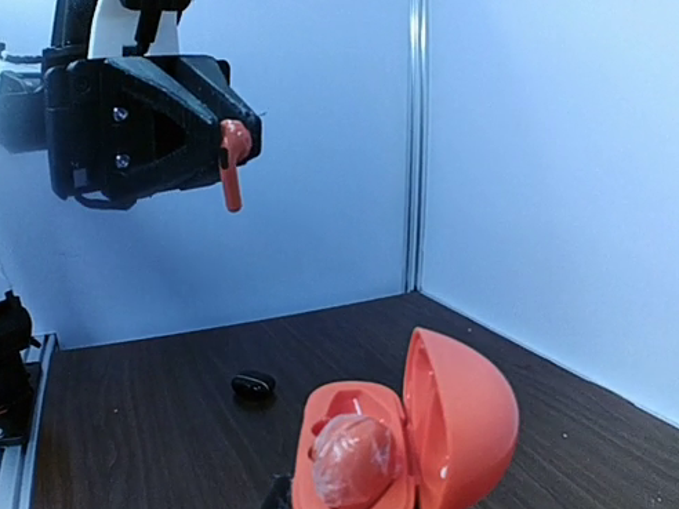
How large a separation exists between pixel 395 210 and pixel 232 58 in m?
0.441

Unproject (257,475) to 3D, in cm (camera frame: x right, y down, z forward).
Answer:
(-8.3, 22.2, 43.2)

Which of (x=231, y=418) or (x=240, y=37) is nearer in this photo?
(x=231, y=418)

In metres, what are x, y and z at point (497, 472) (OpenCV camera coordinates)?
(0.025, 0.034, 0.065)

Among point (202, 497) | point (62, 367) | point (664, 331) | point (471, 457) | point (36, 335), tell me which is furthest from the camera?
point (36, 335)

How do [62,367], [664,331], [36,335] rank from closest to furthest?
[664,331]
[62,367]
[36,335]

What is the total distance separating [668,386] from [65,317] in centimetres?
92.5

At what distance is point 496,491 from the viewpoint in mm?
402

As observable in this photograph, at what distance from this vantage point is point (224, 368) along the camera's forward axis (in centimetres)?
64.0

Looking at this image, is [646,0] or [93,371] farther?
[93,371]

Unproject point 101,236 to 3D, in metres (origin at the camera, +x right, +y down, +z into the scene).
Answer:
(-0.390, -0.028, 0.701)

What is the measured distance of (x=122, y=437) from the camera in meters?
0.470

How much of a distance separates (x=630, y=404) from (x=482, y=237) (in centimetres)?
39.1

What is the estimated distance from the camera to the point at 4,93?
0.886 ft

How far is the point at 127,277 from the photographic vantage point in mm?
739

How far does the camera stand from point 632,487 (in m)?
0.376

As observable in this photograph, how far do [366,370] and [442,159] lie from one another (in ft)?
1.473

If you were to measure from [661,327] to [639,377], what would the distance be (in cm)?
8.0

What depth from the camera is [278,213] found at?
834mm

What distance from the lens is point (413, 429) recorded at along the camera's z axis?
0.079m

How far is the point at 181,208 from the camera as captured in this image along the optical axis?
754 mm

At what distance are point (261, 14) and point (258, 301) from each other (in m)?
0.517

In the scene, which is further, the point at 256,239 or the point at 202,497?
the point at 256,239
